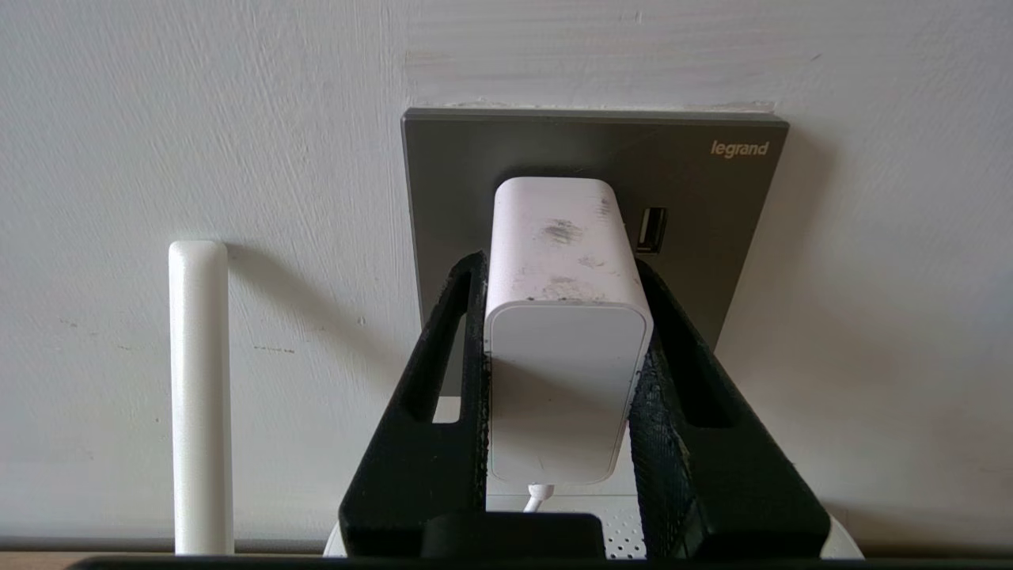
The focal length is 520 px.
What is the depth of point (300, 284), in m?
0.150
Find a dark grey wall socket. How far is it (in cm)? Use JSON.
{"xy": [475, 167], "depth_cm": 12.0}
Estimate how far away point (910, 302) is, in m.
0.155
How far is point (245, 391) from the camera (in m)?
0.175
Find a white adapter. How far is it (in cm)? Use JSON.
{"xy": [563, 316], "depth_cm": 9.2}
